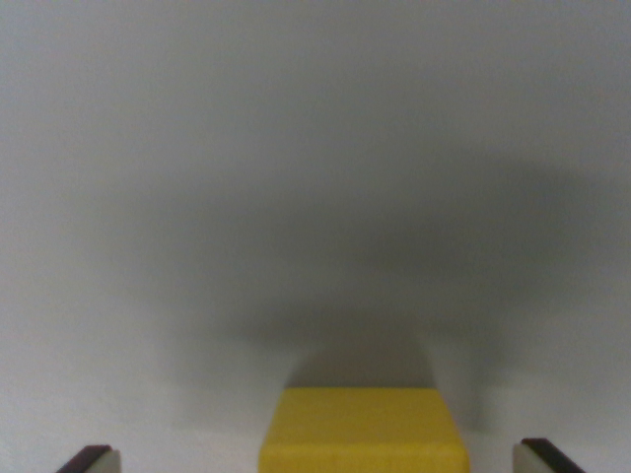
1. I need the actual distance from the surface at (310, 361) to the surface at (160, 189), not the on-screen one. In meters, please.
0.063 m.
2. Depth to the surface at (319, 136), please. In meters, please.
0.164 m.
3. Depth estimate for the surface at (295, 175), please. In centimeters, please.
16.5 cm.
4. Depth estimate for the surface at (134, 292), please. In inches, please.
6.6 in.
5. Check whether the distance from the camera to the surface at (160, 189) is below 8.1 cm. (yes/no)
No.
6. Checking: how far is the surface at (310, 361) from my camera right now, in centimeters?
16.8 cm.
